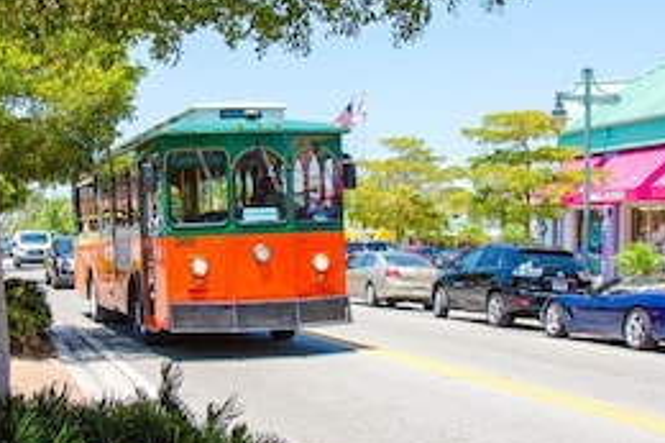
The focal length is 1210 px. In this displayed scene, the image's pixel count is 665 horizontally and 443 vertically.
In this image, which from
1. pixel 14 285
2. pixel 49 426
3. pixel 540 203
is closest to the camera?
pixel 49 426

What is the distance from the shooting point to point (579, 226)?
42465mm

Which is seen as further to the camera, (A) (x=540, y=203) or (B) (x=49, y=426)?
(A) (x=540, y=203)

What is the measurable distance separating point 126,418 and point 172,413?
0.74ft

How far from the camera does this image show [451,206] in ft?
189

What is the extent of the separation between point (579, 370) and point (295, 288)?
407cm

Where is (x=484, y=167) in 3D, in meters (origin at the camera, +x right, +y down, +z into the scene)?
(5.06, -1.81, 40.87)

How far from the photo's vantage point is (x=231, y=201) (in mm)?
17274

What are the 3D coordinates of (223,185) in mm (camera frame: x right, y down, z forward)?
(-1558, -513, 17261)

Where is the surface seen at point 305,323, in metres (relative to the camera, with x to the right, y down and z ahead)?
(-0.40, 1.47, 17.51)

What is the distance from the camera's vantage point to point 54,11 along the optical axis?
780cm

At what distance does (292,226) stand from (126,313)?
182 inches

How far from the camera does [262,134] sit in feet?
56.9

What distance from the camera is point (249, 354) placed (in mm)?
17934

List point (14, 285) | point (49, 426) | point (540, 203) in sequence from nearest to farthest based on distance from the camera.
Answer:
point (49, 426)
point (14, 285)
point (540, 203)

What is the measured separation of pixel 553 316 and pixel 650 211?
1753 cm

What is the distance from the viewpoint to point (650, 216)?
38970 mm

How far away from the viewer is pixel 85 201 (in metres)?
25.2

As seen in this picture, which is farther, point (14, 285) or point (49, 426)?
point (14, 285)

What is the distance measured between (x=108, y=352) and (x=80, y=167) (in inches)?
214

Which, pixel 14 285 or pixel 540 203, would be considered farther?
pixel 540 203

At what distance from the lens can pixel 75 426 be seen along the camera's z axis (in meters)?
4.84

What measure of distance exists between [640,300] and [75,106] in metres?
10.0
